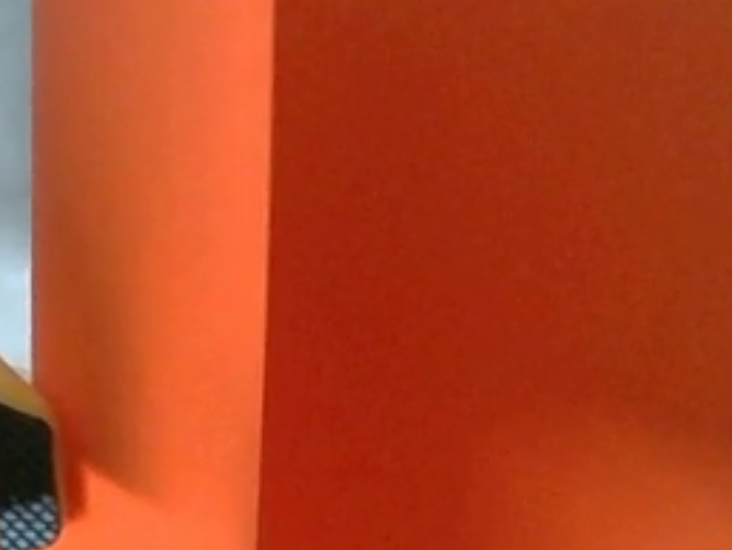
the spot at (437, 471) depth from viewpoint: 145 millimeters.
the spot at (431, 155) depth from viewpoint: 144 millimeters.
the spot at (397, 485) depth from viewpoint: 149 millimeters.
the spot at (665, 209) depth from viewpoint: 125 millimeters.
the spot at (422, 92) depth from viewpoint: 144 millimeters.
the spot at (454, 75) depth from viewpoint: 141 millimeters.
